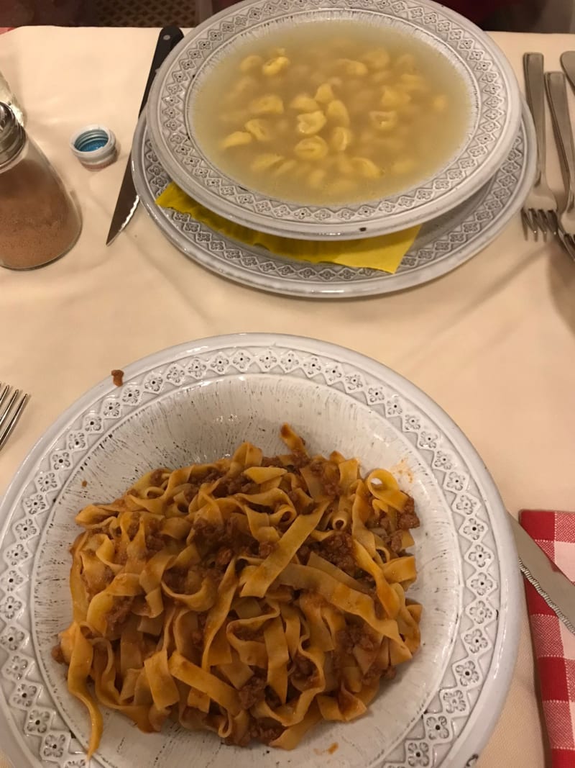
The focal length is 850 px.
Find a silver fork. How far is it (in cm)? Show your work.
Pixel: (540, 191)
Opposite edges: (533, 53), (544, 239)
Size in the image = √((544 − 533)² + (239 − 53)²) = 186 px
Actual size ≈ 11.8 cm
Depth = focal length × actual size ÷ size in the image = 850 × 11.8 ÷ 186 = 53.9 cm
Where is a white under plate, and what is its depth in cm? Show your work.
Pixel: (346, 279)
Opposite edges: (172, 240), (518, 209)
Size in the image = √((518 − 172)² + (240 − 209)²) = 347 px
Actual size ≈ 21.3 cm
Depth = focal length × actual size ÷ size in the image = 850 × 21.3 ÷ 347 = 52.2 cm
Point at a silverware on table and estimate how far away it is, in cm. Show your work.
Pixel: (127, 181)
Opposite edges: (109, 243), (169, 26)
Size in the image = √((169 − 109)² + (243 − 26)²) = 225 px
Actual size ≈ 14.9 cm
Depth = focal length × actual size ÷ size in the image = 850 × 14.9 ÷ 225 = 56.3 cm
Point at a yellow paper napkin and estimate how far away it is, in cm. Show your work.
Pixel: (300, 249)
Opposite edges: (156, 201), (402, 258)
Size in the image = √((402 − 156)² + (258 − 201)²) = 253 px
Actual size ≈ 15.4 cm
Depth = focal length × actual size ÷ size in the image = 850 × 15.4 ÷ 253 = 51.7 cm
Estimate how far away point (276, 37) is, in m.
0.623
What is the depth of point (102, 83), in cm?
64.1
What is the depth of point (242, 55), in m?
0.608
